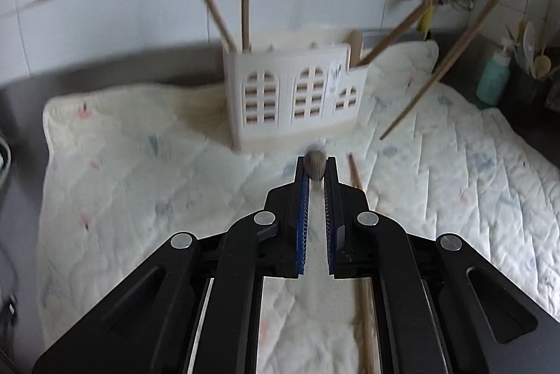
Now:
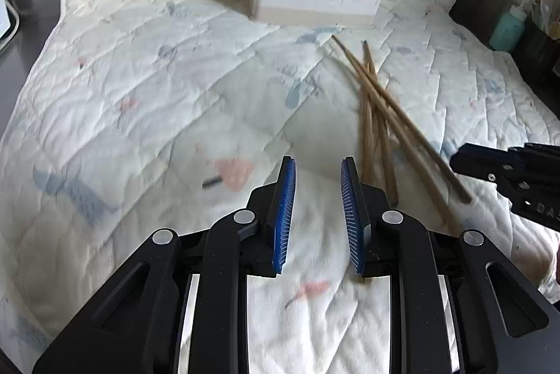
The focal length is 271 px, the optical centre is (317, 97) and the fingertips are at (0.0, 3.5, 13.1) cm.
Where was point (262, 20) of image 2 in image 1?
[246, 152]
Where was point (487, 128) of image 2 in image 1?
[478, 218]
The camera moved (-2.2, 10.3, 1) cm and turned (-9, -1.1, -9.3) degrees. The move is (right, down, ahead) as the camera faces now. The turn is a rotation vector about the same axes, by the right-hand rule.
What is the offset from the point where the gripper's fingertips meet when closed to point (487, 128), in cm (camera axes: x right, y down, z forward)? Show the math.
In image 1: (478, 218)
Lens distortion: too large to triangulate
Estimated depth: about 27.7 cm
Right of the camera: about 20.3 cm
Down from the camera: about 3.7 cm
Offset = (right, down, depth) - fingertips = (20.3, 3.7, 27.7) - (0.0, 3.5, 13.1) = (20.3, 0.2, 14.6) cm
Between the fingers? no
